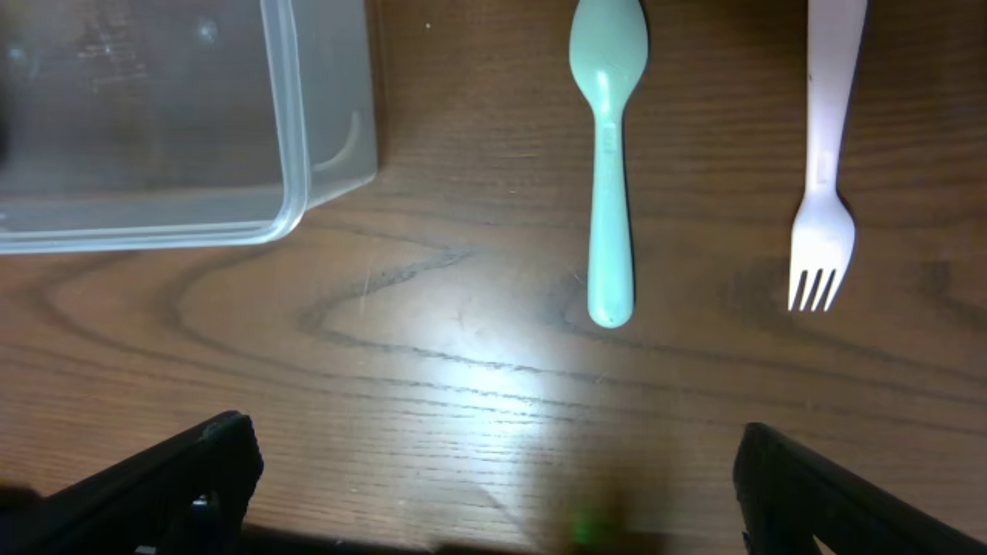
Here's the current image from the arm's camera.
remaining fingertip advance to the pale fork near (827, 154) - 14.7 centimeters
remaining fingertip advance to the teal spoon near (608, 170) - 16.2 centimeters
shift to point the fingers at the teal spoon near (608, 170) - 5.5 centimeters to the right and 1.9 centimeters up
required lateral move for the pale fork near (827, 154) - right
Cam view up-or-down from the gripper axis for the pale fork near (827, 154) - up
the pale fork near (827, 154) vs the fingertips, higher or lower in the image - higher
